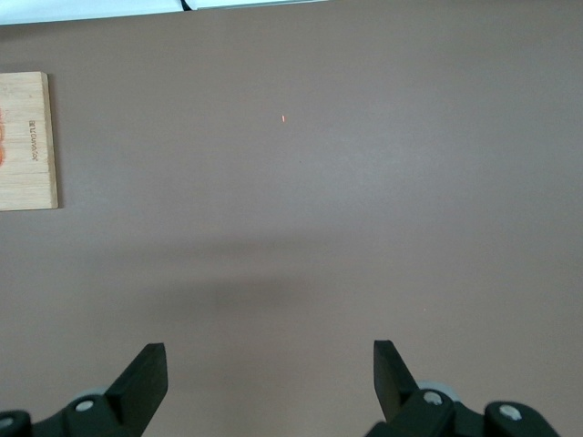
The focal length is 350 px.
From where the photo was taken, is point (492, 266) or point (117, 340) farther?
point (117, 340)

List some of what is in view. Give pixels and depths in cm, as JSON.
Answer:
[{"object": "board", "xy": [27, 140], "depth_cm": 61.2}]

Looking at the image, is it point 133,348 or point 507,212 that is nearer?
point 507,212

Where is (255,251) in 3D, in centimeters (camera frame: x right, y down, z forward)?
(-6.7, 5.6, 62.1)

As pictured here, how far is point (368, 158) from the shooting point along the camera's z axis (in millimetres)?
603

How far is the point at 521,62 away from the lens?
22.89 inches

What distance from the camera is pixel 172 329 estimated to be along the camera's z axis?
0.64 meters

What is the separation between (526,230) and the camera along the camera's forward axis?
59.7 centimetres

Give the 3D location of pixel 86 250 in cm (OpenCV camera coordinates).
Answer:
(-37.6, 5.6, 63.6)

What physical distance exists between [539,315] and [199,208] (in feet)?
2.04

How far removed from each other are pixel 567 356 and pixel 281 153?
60.9 centimetres

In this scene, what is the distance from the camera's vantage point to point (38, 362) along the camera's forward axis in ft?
2.14

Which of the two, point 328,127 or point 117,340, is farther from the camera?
point 117,340

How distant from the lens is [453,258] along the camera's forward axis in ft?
1.99

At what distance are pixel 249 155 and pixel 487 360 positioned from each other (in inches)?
21.67

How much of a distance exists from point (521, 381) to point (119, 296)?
2.399 ft

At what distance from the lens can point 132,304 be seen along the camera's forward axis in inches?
25.11

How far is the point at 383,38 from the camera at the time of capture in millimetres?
590
